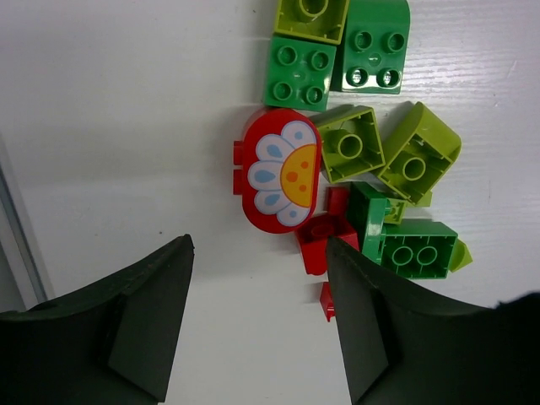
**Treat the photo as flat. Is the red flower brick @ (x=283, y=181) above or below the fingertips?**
Above.

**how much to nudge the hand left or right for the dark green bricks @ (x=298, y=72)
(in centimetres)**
1.9 cm right.

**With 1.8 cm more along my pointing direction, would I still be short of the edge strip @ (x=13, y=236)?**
Yep.

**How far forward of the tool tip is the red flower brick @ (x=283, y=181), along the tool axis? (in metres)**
0.032 m.

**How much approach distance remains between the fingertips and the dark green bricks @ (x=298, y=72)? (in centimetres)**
6.8 cm.

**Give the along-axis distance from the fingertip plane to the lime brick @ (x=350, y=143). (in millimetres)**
56 mm.

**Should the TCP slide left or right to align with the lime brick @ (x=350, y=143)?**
Right.

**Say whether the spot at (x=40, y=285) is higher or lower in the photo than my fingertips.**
Lower.

